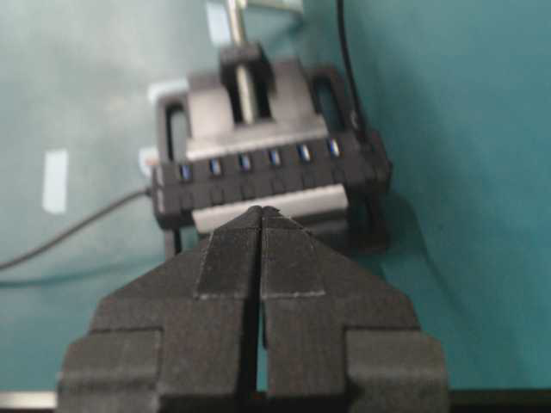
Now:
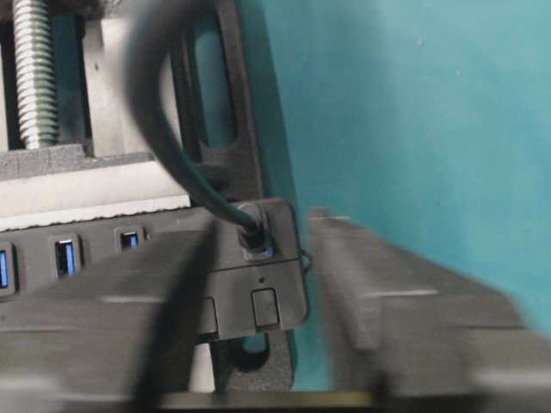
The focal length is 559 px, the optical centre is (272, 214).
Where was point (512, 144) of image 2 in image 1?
[506, 126]
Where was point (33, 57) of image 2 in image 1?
[247, 91]
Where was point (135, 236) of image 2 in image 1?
[303, 148]
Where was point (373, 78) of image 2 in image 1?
[418, 102]
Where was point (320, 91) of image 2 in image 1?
[389, 111]
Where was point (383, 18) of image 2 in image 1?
[420, 75]
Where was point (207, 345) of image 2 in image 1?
[342, 188]
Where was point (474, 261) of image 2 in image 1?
[492, 183]
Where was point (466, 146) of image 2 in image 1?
[477, 129]
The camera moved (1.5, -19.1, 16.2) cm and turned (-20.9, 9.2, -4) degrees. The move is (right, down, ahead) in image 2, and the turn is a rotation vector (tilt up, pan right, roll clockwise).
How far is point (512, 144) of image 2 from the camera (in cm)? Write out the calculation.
Same point in image 1: (506, 126)
Lens distortion: small
With the camera's turn undone = (506, 126) rotated by (20.9, -9.2, 4) degrees = (441, -79)
Disparity in y = -79 - 144 = -223 px
Pixels from centre = -79 - 214 = -293 px
Depth = (focal length * move down - pixels from centre * move ahead) / disparity = (559 * (-19.1) - (-293) * 16.2) / (-223) = (-10676.9 - (-4746.6)) / (-223) = -5930.3 / (-223) = 26.6 cm
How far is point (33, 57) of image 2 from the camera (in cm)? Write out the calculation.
Same point in image 1: (247, 91)
Lens distortion: small
With the camera's turn undone = (247, 91) rotated by (20.9, -9.2, 4) degrees = (161, -165)
Disparity in y = -165 - 57 = -222 px
Pixels from centre = -165 - 214 = -379 px
Depth = (focal length * move down - pixels from centre * move ahead) / disparity = (559 * (-19.1) - (-379) * 16.2) / (-222) = (-10676.9 - (-6139.8)) / (-222) = -4537.1 / (-222) = 20.4 cm
